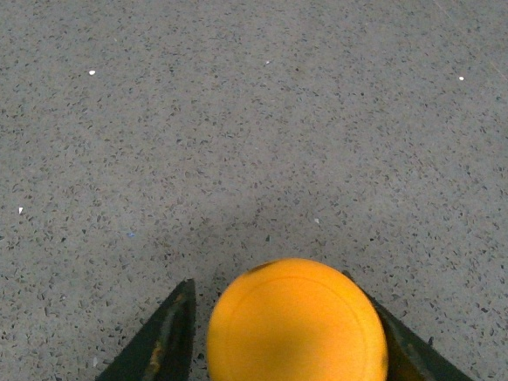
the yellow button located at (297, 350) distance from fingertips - 31 mm
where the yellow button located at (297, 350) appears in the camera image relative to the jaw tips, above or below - below
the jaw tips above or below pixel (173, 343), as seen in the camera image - above
